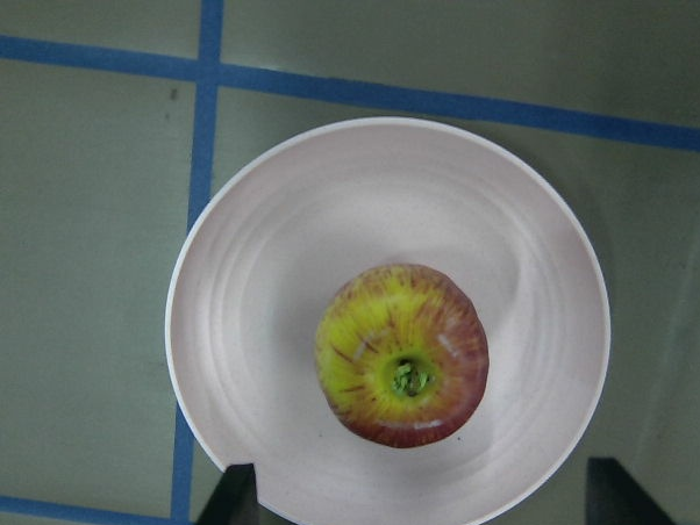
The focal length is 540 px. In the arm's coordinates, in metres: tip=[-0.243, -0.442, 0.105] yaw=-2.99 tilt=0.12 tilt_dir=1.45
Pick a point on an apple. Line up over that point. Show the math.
Apple: at (402, 356)
Going straight down, the gripper lands at: (412, 416)
Offset right in the image ≈ -0.003 m
Offset up in the image ≈ 0.022 m
Image right, in the arm's axes = (cos(yaw), sin(yaw)) = (cos(-2.99), sin(-2.99)) = (-0.989, -0.151)
Image up, in the arm's axes = (-sin(yaw), cos(yaw)) = (0.151, -0.989)
Move = offset right · image right + offset up · image up = -0.003 · (-0.989, -0.151) + 0.022 · (0.151, -0.989) = (0.006, -0.021) m
New position = tip + move = (-0.243, -0.442) + (0.006, -0.021) = (-0.237, -0.463) m
Distance to move = √(0.006² + (-0.021)²) = 0.022 m
Lined up already (within 0.02 m)? 0.022 ≥ 0.02, so no
